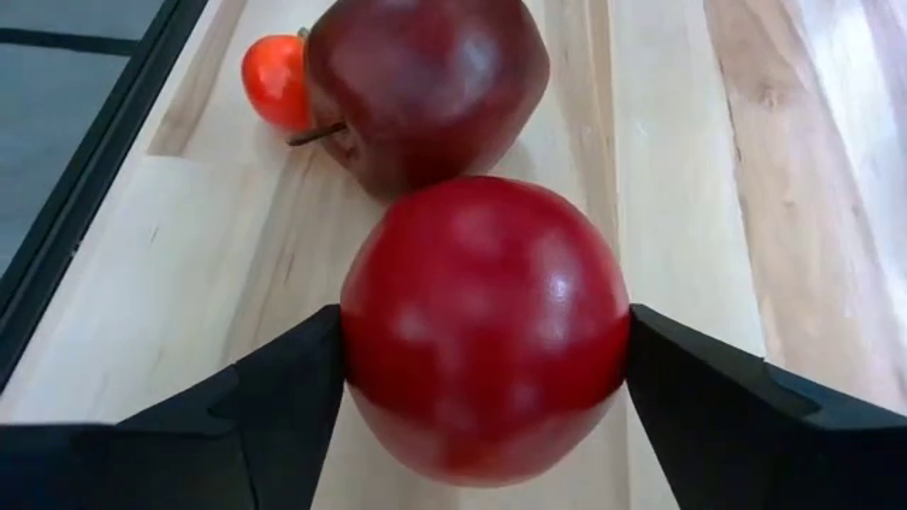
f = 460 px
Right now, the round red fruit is 1.1 inches from the gripper tips.
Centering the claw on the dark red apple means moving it 0.7 inches to the left and 2.1 inches up.
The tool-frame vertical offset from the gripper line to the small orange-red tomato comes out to 2.2 inches up.
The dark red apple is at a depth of 4.7 inches.
